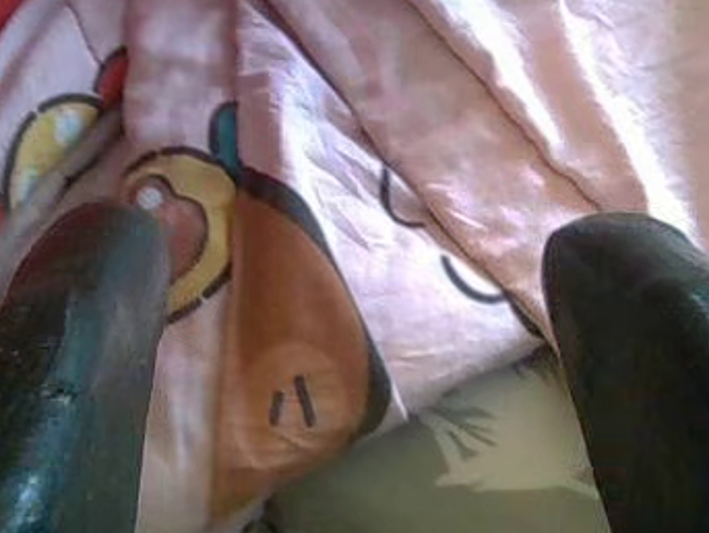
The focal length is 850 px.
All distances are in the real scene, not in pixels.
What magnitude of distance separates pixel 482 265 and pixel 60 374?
28.1cm

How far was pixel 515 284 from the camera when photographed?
0.331 meters

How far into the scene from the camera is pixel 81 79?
345mm

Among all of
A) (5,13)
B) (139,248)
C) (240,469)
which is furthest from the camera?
(5,13)

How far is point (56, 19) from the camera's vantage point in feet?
1.164

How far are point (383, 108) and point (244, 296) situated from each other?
0.102m

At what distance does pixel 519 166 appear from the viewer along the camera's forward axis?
0.347 meters

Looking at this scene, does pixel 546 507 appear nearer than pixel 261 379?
No

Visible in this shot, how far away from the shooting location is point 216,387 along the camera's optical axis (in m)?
0.300

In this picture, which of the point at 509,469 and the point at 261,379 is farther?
the point at 509,469

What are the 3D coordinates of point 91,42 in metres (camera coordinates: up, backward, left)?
(0.099, -0.353, 0.117)

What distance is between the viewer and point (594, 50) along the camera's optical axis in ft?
1.248

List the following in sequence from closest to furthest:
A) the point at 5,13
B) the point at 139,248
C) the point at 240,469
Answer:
the point at 139,248 < the point at 240,469 < the point at 5,13

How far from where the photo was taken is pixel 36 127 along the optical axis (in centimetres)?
33.3

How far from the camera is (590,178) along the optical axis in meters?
0.344

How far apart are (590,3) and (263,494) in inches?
10.59

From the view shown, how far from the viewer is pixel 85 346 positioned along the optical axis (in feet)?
0.225

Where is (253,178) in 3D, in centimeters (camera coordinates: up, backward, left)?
(3.4, -31.8, 4.0)

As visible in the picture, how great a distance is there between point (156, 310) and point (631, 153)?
0.952ft

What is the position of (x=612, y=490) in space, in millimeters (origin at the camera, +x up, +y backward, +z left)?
(-23, -91, -27)

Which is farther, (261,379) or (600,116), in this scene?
(600,116)

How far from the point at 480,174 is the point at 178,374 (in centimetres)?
14.5

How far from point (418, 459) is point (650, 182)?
14.8 cm
